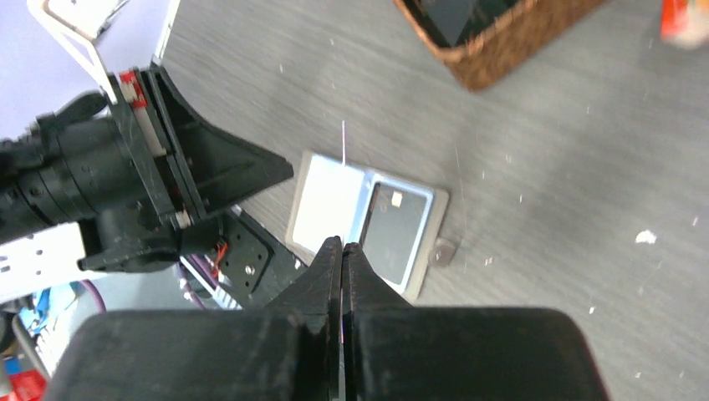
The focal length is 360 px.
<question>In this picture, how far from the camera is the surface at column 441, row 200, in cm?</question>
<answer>approximately 31.5 cm</answer>
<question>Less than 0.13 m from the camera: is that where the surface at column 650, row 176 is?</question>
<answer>no</answer>
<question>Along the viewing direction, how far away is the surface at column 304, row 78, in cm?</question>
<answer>approximately 38.6 cm</answer>
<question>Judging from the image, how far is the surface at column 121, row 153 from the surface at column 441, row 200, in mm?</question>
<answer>approximately 240 mm</answer>
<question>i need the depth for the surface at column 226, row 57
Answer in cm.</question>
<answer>approximately 44.4 cm</answer>
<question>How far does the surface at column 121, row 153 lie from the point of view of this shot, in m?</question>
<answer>approximately 0.211 m</answer>
